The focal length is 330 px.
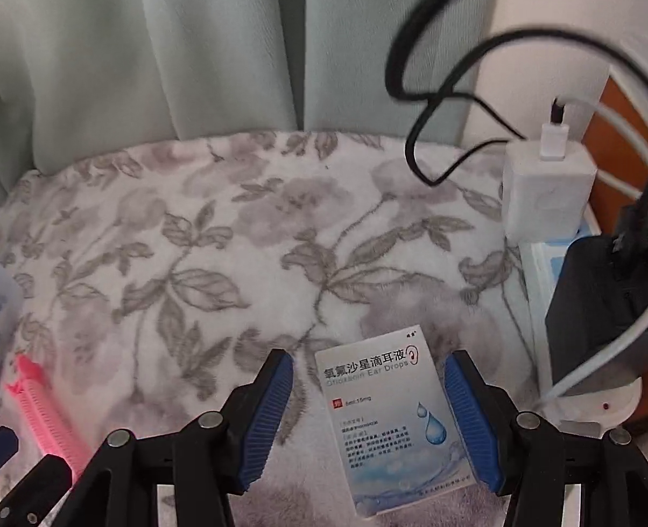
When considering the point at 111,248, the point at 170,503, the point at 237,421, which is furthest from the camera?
the point at 111,248

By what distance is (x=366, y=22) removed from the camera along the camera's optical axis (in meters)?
0.165

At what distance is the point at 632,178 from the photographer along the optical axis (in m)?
0.122

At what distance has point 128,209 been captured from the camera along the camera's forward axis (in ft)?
0.799

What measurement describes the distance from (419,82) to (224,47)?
13.9 centimetres

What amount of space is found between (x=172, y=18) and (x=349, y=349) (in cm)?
23.3

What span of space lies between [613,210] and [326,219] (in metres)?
0.186

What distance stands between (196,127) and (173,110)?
0.089ft

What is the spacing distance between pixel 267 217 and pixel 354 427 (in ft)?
0.464

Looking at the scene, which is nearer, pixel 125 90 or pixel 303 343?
pixel 303 343

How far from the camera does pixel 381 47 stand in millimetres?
182

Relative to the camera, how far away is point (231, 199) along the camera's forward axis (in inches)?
9.13

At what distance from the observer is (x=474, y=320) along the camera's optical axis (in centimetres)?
15.9

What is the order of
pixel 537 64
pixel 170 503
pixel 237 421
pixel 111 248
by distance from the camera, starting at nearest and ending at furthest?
pixel 237 421 → pixel 170 503 → pixel 537 64 → pixel 111 248

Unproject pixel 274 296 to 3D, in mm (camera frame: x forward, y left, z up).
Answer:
(181, 27, -18)

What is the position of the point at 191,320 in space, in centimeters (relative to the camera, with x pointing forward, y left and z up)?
(17.7, 7.6, -3.2)

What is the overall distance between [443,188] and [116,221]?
262mm

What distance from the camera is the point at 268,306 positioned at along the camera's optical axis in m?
0.178

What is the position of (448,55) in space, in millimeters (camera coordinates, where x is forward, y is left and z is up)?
(184, -81, 145)

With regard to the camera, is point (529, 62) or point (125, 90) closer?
point (529, 62)

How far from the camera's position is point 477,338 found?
15.4 centimetres

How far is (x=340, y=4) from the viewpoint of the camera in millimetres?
154
